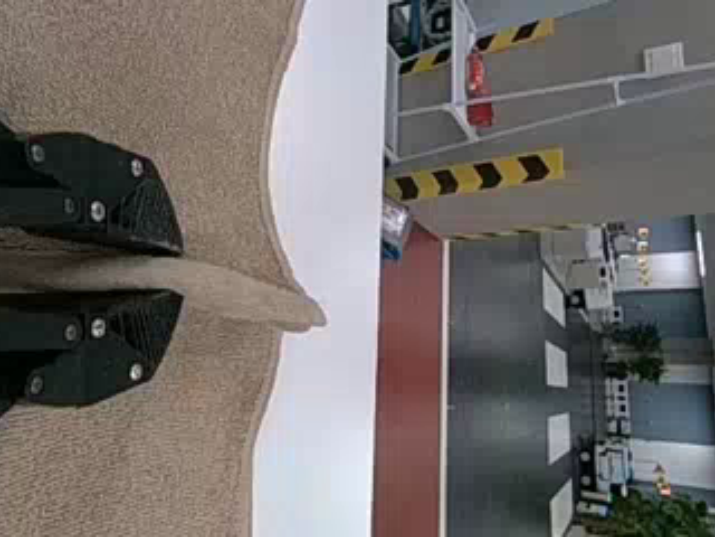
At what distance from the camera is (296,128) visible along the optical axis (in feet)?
1.152

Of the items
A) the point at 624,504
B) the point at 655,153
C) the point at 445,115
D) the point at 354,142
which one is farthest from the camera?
the point at 624,504

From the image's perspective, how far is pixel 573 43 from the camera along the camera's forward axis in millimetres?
1996

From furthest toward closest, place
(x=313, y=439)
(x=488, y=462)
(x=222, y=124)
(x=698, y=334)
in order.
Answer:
1. (x=698, y=334)
2. (x=488, y=462)
3. (x=313, y=439)
4. (x=222, y=124)

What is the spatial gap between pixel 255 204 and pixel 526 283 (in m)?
5.386

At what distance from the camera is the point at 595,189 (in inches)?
82.11

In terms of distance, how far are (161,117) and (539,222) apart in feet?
8.265

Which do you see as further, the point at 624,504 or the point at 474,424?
the point at 624,504

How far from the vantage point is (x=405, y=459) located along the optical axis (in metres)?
2.525

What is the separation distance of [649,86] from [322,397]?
199.2 centimetres

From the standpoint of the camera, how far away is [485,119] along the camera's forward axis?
201.5 centimetres

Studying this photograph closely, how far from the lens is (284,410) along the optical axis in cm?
31.8

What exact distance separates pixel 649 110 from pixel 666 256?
39.291 ft

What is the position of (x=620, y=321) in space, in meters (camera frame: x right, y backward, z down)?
(6.572, -12.254, 1.316)

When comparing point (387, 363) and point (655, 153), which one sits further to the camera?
point (387, 363)

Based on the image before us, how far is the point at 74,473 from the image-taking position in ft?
0.627

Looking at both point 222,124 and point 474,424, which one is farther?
point 474,424

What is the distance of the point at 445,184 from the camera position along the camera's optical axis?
2175 millimetres

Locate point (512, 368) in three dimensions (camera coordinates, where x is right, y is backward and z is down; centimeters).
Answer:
(143.5, -452.6, 92.2)

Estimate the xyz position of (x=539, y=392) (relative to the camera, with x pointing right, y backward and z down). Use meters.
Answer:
(2.050, -5.510, 1.400)

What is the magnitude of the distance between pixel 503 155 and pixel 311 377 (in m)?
1.894

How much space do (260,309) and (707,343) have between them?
1380.5 cm

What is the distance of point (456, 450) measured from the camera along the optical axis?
3140mm
